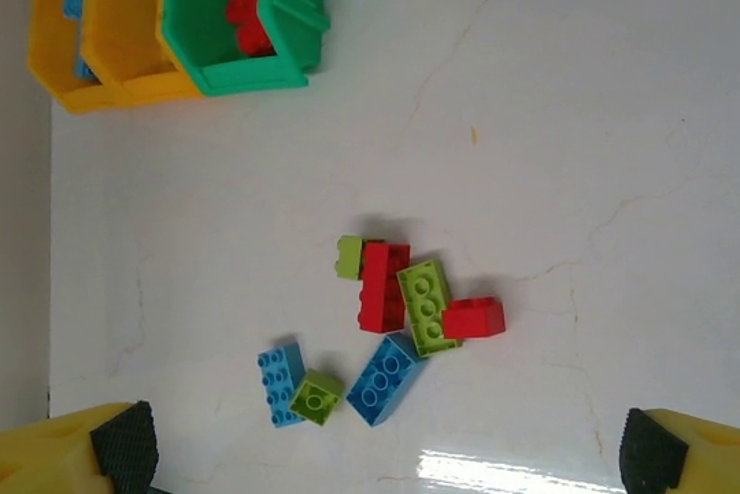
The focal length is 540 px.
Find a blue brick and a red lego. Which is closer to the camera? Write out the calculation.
Blue brick: pixel (388, 376), depth ~ 39.0 cm
Red lego: pixel (473, 317), depth ~ 34.4 cm
Depths: 34.4 < 39.0
Closer: red lego
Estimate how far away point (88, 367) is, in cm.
64.3
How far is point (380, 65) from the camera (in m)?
0.43
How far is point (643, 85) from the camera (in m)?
0.32
